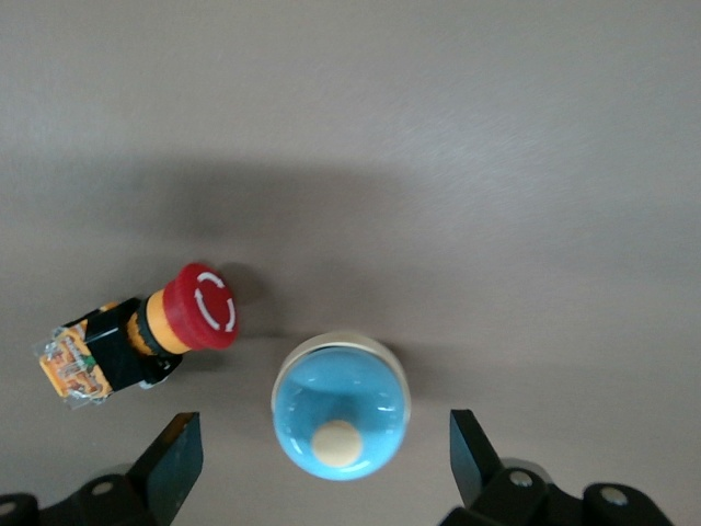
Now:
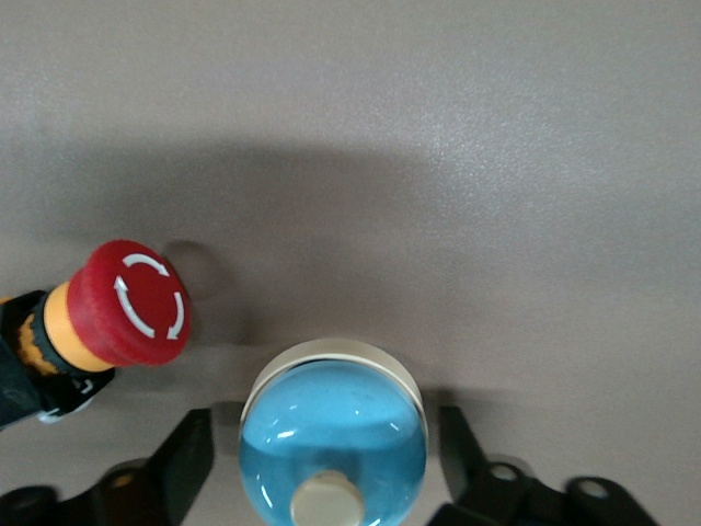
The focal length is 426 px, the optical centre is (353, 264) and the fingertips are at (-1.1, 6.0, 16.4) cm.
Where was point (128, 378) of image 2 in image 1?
[191, 361]
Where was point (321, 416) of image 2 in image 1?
[333, 386]
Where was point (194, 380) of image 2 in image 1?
[239, 362]
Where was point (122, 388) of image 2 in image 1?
[186, 369]
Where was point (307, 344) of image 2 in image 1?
[321, 337]
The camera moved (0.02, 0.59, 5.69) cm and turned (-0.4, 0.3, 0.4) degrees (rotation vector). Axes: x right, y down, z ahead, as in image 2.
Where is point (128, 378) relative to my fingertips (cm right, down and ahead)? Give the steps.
In image 1: (191, 361)
Lens distortion: small
Corrected for the turn = (191, 361) rotated by (0.4, -0.3, -0.4) degrees = (189, 359)
Disparity in x = 189 - 128 = 61 px
Pixels from centre = 189 - 353 = -164 px
Depth = (focal length × move right - pixels from centre × move ahead) / disparity = (426 × 0.02 - (-164) × 5.69) / 61 = (8.52 - (-933.16)) / 61 = 941.68 / 61 = 15.4 cm
Right of the camera = (x - centre x) × depth / focal length = (128 - 353) × 15.4 / 426 = -8.1 cm
Down from the camera = (y - centre y) × depth / focal length = (378 - 264) × 15.4 / 426 = 4.1 cm
From the fingertips = (right, down, depth) - fingertips = (-8.1, 4.1, 15.4) - (-1.1, 6.0, 16.4) = (-7.0, -1.9, -1.0) cm
Is that point where the fingertips would close? no
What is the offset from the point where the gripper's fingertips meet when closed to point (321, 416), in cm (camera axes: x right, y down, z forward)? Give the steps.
In image 1: (333, 386)
Lens distortion: small
Corrected for the turn = (333, 386) rotated by (0.4, -0.3, -0.4) degrees = (332, 383)
Disparity in y = 383 - 416 = -33 px
Pixels from centre = 383 - 264 = 119 px
Depth = (focal length × move down - pixels from centre × move ahead) / disparity = (426 × 0.59 - 119 × 5.69) / (-33) = (251.34 - 677.11) / (-33) = -425.77 / (-33) = 12.9 cm
Right of the camera = (x - centre x) × depth / focal length = (321 - 353) × 12.9 / 426 = -1.0 cm
Down from the camera = (y - centre y) × depth / focal length = (416 - 264) × 12.9 / 426 = 4.6 cm
From the fingertips = (right, down, depth) - fingertips = (-1.0, 4.6, 12.9) - (-1.1, 6.0, 16.4) = (0.1, -1.4, -3.5) cm
Is that point where the fingertips would close? maybe
